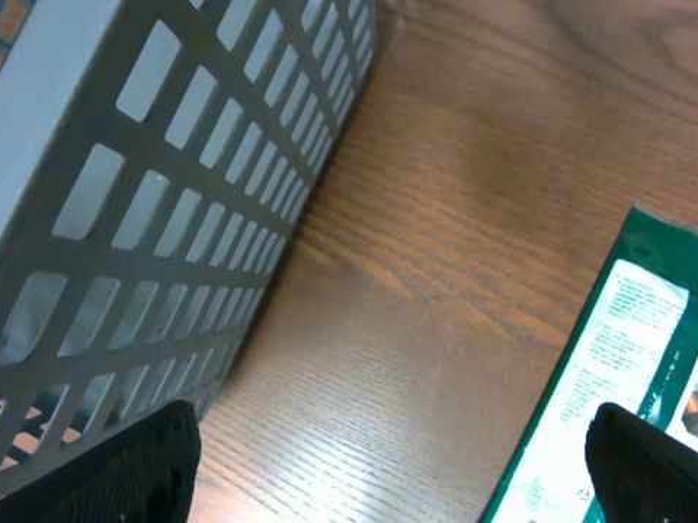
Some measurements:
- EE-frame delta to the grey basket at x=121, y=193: Left by 7.4 centimetres; up by 3.1 centimetres; forward by 5.6 centimetres
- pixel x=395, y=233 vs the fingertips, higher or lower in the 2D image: Higher
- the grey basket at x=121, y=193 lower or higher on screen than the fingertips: Higher
